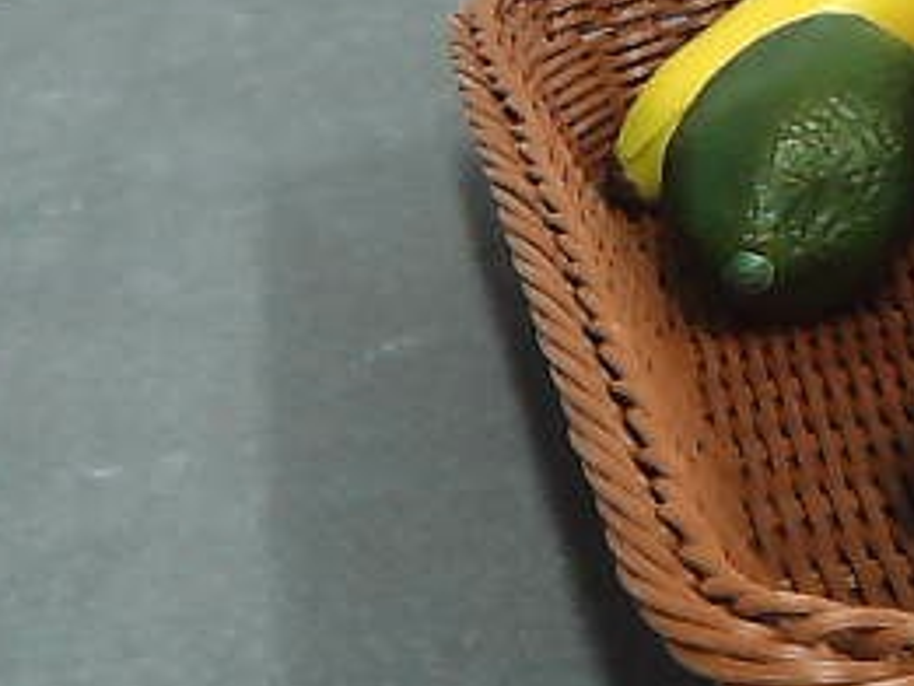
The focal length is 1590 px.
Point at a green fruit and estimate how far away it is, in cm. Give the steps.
Position in the image: (800, 162)
Endpoints: (719, 290), (888, 37)
Size in the image = sqrt((888 - 719)^2 + (290 - 37)^2) = 304 px
Actual size: about 6.9 cm
Depth = focal length * actual size / size in the image = 1590 * 6.9 / 304 = 36.1 cm
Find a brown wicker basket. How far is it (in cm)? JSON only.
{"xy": [751, 453], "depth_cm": 32.8}
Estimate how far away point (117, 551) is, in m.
0.350
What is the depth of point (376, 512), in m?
0.348
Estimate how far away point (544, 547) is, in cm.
32.9
